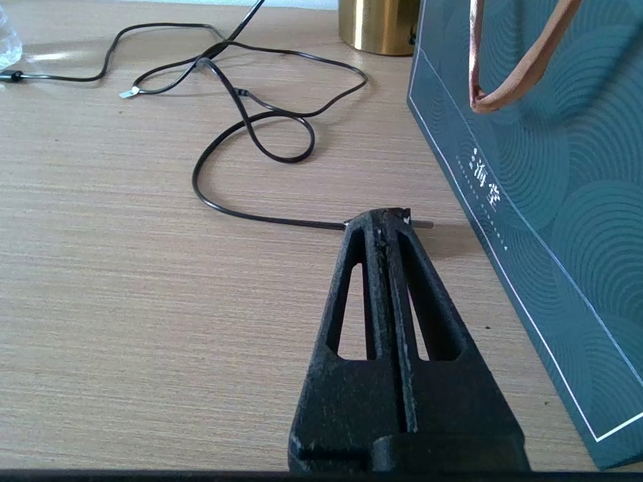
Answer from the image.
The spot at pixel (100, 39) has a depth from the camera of 49.2cm.
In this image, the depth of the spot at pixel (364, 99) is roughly 39.4cm.
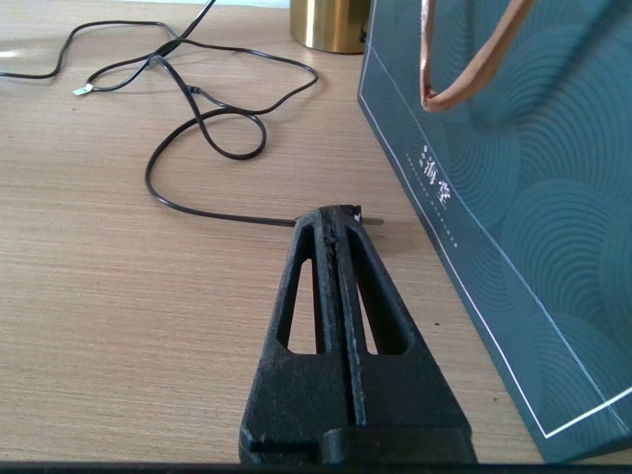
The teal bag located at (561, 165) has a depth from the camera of 17.4cm.
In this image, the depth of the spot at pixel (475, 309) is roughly 25.1cm.
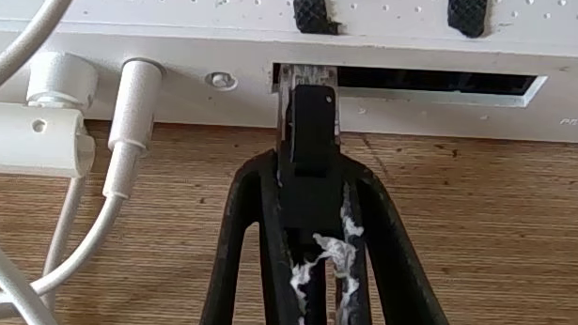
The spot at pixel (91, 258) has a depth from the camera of 13.1cm.
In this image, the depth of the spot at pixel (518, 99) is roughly 13.6cm.
